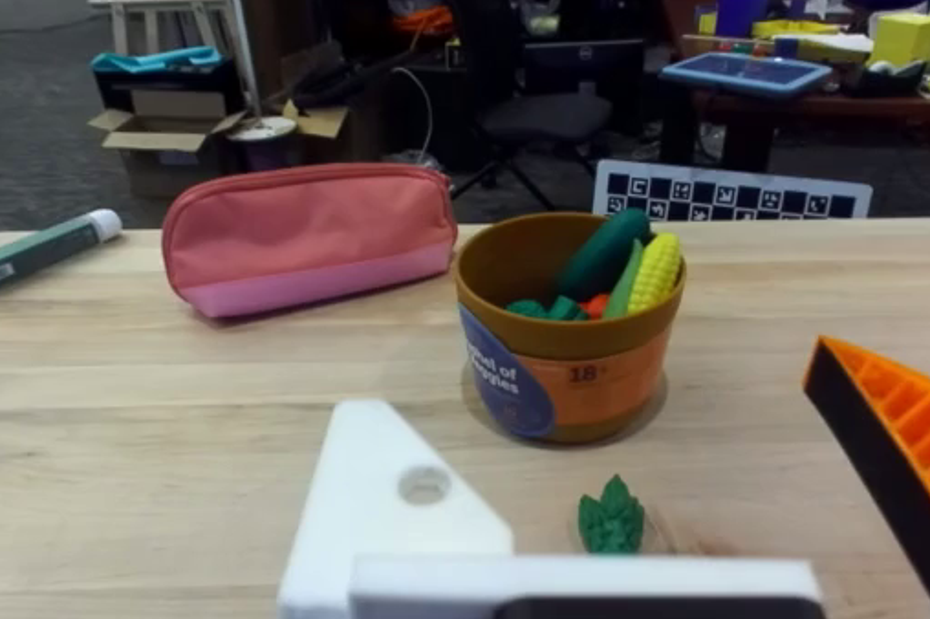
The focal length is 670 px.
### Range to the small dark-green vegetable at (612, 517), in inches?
Maybe 13.7 in.

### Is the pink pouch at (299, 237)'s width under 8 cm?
No

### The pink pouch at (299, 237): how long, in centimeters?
23.7 cm.

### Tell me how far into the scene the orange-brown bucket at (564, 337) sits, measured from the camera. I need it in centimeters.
About 36.0 cm from the camera.

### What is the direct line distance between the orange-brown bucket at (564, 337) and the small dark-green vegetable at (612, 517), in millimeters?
Estimated: 97 mm.

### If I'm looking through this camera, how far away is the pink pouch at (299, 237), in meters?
0.551 m, roughly.

